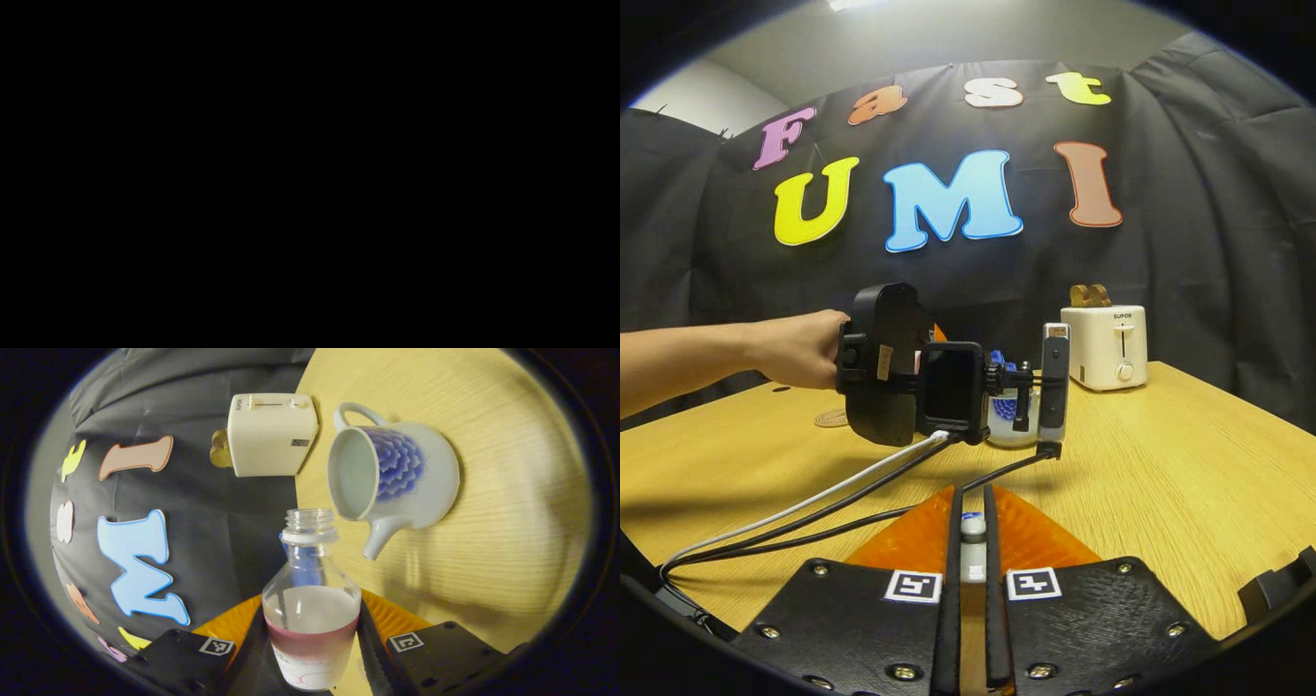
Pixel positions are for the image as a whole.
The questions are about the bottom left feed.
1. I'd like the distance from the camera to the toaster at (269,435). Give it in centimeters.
25.8 cm
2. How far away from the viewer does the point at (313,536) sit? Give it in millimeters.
102 mm
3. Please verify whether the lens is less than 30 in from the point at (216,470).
Yep
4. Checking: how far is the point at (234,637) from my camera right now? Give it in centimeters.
7.6 cm
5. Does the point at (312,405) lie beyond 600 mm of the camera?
Nope
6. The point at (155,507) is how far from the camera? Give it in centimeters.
35.9 cm
